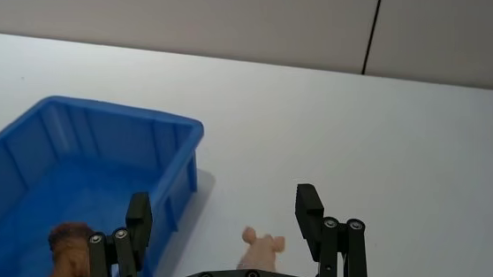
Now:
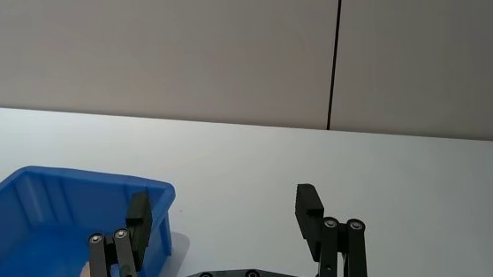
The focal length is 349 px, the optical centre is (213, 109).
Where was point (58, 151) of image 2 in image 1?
[82, 83]
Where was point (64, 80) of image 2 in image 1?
[88, 10]
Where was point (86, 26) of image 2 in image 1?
out of view
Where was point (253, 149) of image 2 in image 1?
[282, 91]
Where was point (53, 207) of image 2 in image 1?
[79, 138]
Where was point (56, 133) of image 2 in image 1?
[80, 64]
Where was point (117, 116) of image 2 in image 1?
[142, 50]
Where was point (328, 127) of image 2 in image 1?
[363, 71]
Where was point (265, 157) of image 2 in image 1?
[295, 100]
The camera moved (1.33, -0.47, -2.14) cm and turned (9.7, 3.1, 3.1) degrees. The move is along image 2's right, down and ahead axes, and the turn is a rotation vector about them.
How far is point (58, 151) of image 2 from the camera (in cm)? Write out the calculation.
In image 1: (82, 83)
Lens distortion: small
With the camera's turn undone = (82, 83) rotated by (-9.7, -3.1, -3.1) degrees = (60, 150)
Shift in x = 60 - 58 = 2 px, too small to triangulate
Estimated depth ≈ 52.1 cm
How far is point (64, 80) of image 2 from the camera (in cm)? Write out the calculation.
In image 1: (88, 10)
Lens distortion: small
With the camera's turn undone = (88, 10) rotated by (-9.7, -3.1, -3.1) degrees = (67, 77)
Shift in x = 67 - 64 = 3 px, too small to triangulate
Estimated depth ≈ 61.9 cm
